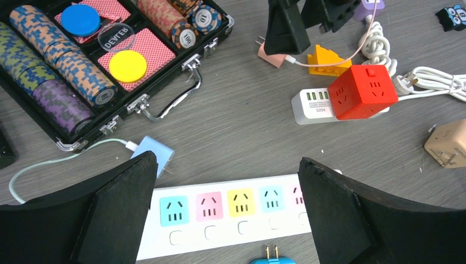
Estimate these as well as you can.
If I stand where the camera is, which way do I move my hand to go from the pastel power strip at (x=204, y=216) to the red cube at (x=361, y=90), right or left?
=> right
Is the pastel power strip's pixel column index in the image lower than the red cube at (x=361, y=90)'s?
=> yes
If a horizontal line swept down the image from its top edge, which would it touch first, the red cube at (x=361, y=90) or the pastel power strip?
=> the red cube
